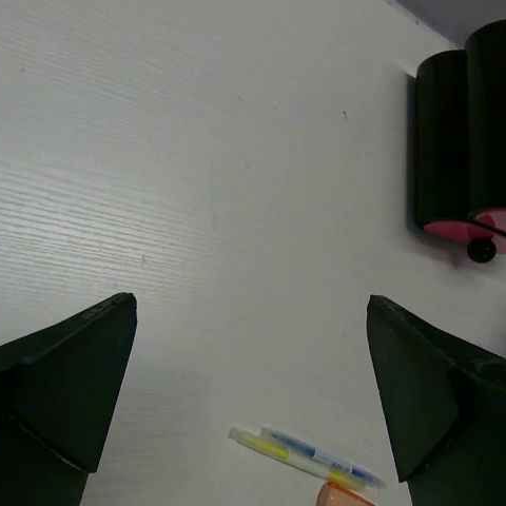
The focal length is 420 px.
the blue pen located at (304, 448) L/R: Right
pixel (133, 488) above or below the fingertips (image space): Below
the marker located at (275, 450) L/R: Right
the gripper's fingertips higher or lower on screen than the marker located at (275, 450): Higher
